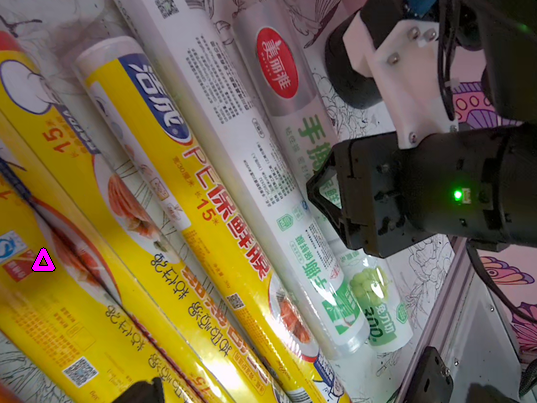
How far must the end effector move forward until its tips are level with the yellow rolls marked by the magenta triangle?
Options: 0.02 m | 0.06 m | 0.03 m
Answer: 0.06 m
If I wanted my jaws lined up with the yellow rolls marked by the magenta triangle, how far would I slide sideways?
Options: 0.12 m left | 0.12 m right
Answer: 0.12 m left
